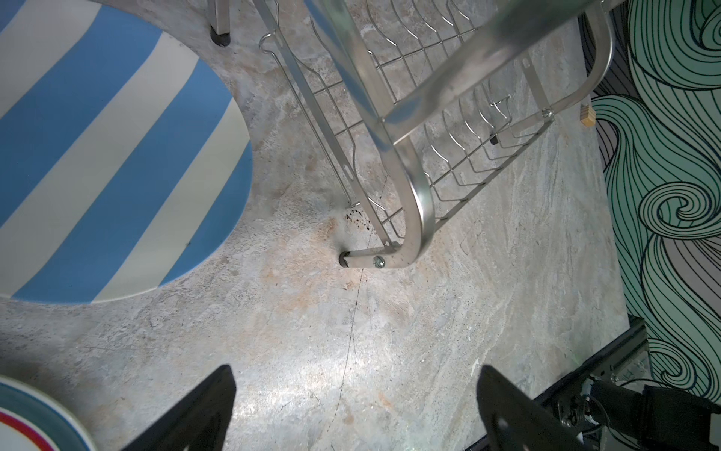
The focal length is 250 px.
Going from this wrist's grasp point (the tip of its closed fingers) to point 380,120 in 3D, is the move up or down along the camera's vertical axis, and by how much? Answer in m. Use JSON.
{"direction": "up", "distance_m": 0.098}

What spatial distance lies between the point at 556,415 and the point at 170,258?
560 millimetres

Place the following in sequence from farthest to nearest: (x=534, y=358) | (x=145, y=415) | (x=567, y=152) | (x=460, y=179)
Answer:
1. (x=567, y=152)
2. (x=534, y=358)
3. (x=460, y=179)
4. (x=145, y=415)

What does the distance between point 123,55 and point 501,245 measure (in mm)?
467

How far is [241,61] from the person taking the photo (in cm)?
23.9

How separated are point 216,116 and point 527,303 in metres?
0.47

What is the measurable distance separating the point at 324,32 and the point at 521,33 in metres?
0.08

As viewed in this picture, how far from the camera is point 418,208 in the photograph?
0.414ft

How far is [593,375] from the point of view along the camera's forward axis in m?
0.45

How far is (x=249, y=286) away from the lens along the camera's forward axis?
0.732ft

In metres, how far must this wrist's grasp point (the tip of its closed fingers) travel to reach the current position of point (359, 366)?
0.18

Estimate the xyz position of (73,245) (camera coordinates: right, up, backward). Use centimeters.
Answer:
(-19.4, -0.9, -17.4)

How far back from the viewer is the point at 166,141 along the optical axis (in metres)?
0.20

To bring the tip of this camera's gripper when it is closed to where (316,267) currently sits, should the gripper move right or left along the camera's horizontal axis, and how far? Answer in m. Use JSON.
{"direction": "left", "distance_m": 0.039}

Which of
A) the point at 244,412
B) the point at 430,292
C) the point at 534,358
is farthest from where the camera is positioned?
the point at 534,358

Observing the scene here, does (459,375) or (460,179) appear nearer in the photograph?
(459,375)

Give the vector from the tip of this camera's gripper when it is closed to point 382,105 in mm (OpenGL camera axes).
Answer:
(13, 105, -21)

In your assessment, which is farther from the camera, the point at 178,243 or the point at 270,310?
the point at 270,310

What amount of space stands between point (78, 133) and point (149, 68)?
2.74 inches

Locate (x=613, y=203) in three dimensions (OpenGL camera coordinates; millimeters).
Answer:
(624, 63, -612)

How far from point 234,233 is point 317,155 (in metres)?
0.11

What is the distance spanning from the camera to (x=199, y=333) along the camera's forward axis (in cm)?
20.4

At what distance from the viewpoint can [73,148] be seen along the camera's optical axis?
0.18 m

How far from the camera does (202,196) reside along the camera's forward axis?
0.21 meters

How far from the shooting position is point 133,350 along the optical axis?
18.5cm

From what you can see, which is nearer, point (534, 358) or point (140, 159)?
point (140, 159)

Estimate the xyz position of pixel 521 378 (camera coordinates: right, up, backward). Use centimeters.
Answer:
(24.6, -20.4, -37.6)
